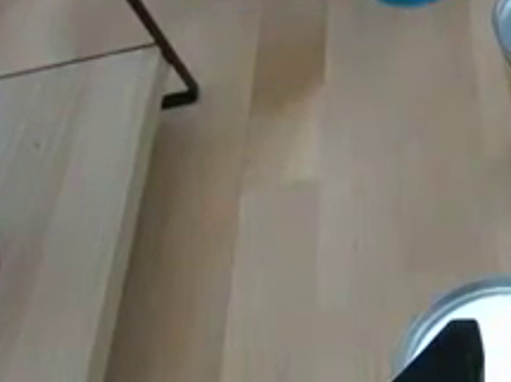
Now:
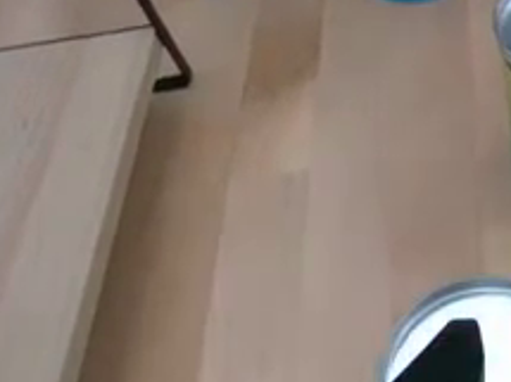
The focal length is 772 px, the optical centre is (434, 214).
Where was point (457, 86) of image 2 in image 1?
[462, 87]
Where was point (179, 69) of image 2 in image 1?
[186, 85]
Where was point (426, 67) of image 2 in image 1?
[430, 70]
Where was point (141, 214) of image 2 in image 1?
[155, 231]
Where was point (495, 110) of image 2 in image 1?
[501, 109]
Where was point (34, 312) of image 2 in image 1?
[54, 333]
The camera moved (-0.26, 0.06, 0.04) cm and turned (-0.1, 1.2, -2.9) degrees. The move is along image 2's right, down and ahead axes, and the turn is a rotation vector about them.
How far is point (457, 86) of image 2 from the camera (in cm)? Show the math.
Same point in image 1: (462, 87)
Lens distortion: small
With the camera's turn undone = (462, 87) rotated by (0.1, -1.2, 2.9) degrees = (452, 87)
Shift in x = 452 - 457 = -5 px, too small to triangulate
Depth by eye ≈ 44.1 cm
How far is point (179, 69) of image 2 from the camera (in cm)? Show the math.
Same point in image 1: (186, 85)
Lens distortion: small
With the camera's turn undone = (186, 85) rotated by (0.1, -1.2, 2.9) degrees = (175, 70)
Shift in x = 175 - 179 = -4 px, too small to triangulate
Depth by eye ≈ 47.7 cm
